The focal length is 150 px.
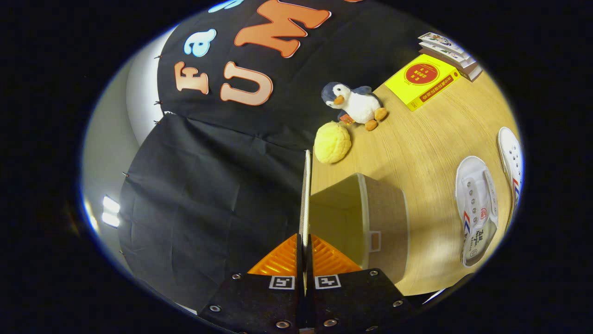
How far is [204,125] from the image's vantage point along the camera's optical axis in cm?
90.4

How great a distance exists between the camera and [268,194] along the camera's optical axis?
3.155 ft

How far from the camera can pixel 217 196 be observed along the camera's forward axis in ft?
2.69

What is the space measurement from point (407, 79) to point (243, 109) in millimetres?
882

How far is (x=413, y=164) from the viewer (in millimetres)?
306

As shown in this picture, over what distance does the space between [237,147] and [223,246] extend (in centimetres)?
73.7

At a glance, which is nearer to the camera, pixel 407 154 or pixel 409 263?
pixel 409 263

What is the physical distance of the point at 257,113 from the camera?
0.85m

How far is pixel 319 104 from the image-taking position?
727 millimetres

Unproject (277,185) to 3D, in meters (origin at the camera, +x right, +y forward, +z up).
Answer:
(-0.160, 1.010, -0.094)

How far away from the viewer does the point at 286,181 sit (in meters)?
1.04

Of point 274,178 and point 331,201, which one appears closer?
point 331,201

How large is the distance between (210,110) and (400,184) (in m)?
1.15

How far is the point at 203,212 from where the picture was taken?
752 millimetres

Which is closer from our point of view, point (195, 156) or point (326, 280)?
point (326, 280)

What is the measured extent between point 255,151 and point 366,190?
0.90 meters

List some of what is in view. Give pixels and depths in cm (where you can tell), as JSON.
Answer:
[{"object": "yellow book", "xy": [422, 80]}, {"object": "plush penguin", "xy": [356, 104], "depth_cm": 42.3}, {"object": "box", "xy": [387, 218], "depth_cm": 22.5}, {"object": "yellow bun-shaped toy", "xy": [332, 142], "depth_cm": 51.8}, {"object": "wooden table", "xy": [417, 144], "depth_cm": 30.1}]

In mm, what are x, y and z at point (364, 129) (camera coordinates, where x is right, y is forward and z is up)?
(233, 511, 187)
